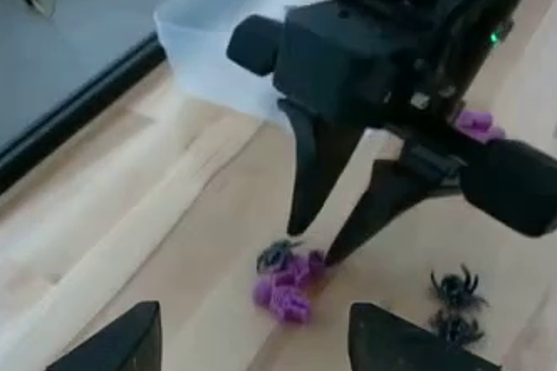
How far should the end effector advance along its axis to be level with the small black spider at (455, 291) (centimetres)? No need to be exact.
Around 17 centimetres forward.
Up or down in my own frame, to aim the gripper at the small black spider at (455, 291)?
It's down.
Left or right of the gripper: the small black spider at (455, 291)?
For the small black spider at (455, 291), it's right.
